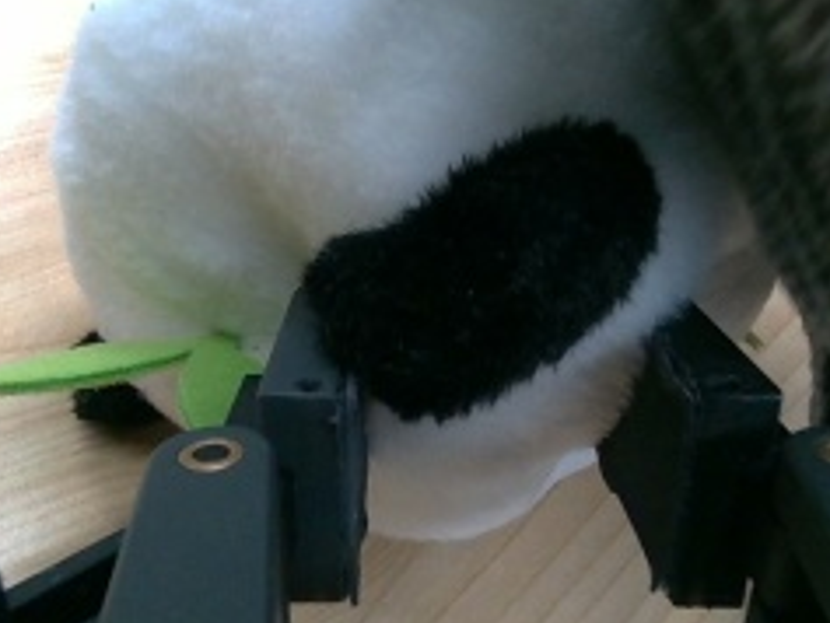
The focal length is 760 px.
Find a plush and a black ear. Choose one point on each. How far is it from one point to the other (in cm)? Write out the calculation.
Plush: pixel (383, 120), depth ≈ 9.7 cm
Black ear: pixel (460, 295), depth ≈ 9.8 cm
Offset in the image plane ≈ 2.4 cm
Depth offset = 9.8 − 9.7 = 0.1 cm
Distance = √(offset in the image plane² + depth offset²) = √(2.4² + 0.1²) = 2.4 cm
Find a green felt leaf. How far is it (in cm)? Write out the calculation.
Pixel: (218, 365)
Edge pixels: (186, 416), (237, 344)
Apparent span = √((237 − 186)² + (416 − 344)²) = 88 px
True span ≈ 1.4 cm
Depth = focal length × true span ÷ apparent span = 760 × 1.4 ÷ 88 = 12.1 cm
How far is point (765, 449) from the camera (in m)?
0.076
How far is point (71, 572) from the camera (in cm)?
6.9
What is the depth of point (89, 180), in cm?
10.4
